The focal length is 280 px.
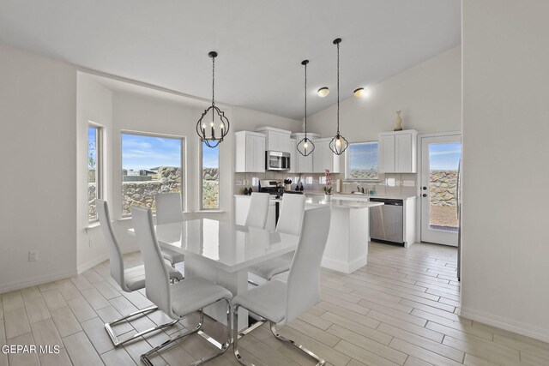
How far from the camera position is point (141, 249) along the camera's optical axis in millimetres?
1887

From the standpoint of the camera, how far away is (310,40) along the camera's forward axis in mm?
3861

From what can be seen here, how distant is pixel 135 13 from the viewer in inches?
111

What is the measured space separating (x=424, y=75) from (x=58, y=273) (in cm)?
650

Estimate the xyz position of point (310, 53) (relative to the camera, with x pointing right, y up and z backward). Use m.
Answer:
(0.53, 1.94, -4.18)

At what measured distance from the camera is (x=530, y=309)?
225 cm

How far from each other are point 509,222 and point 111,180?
198 inches

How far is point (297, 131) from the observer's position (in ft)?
23.2

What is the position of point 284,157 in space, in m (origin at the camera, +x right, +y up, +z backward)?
(0.22, 0.56, -6.10)

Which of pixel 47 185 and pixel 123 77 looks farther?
pixel 123 77

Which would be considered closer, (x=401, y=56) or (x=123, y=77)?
(x=123, y=77)

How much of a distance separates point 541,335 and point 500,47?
2361mm

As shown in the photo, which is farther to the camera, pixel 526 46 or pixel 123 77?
pixel 123 77

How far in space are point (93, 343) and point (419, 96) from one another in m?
5.93

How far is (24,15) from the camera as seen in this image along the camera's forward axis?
8.68 feet

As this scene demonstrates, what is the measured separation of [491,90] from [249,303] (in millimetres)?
2650

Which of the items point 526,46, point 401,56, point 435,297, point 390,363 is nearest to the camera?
point 390,363

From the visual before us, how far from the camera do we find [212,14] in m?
3.02

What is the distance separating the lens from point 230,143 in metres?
5.42

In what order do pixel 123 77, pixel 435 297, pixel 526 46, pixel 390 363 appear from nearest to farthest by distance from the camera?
pixel 390 363, pixel 526 46, pixel 435 297, pixel 123 77

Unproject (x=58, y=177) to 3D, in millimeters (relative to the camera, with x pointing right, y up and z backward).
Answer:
(-2619, 62, -3379)

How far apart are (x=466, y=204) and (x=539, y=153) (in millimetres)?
644

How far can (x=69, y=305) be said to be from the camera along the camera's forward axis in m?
2.74
